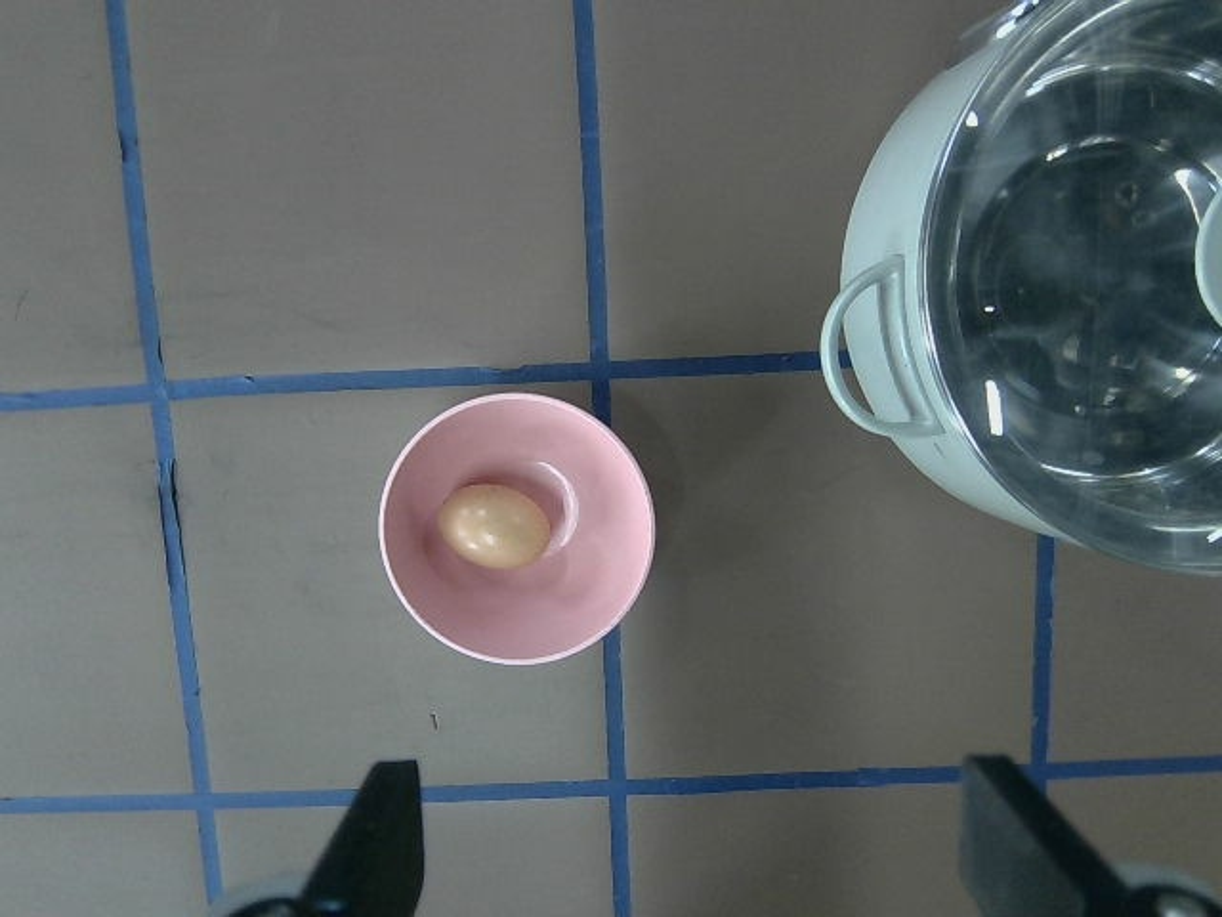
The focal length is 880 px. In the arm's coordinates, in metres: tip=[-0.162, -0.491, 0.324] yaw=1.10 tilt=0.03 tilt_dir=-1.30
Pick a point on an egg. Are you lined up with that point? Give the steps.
Egg: at (493, 526)
Spot straight below the gripper: (654, 510)
Gap right in the picture ≈ -0.081 m
Gap up in the picture ≈ -0.010 m
Picture right, in the arm's axes = (cos(yaw), sin(yaw)) = (cos(1.10), sin(1.10)) = (0.454, 0.891)
Picture up, in the arm's axes = (-sin(yaw), cos(yaw)) = (-0.891, 0.454)
Move = gap right * picture right + gap up * picture up = -0.081 * (0.454, 0.891) + (-0.010) * (-0.891, 0.454) = (-0.028, -0.077) m
New position = tip + move = (-0.162, -0.491) + (-0.028, -0.077) = (-0.190, -0.568) m
Distance to move = sqrt((-0.028)^2 + (-0.077)^2) = 0.082 m
Lined up (within 0.02 m)? 0.082 >= 0.02, so no
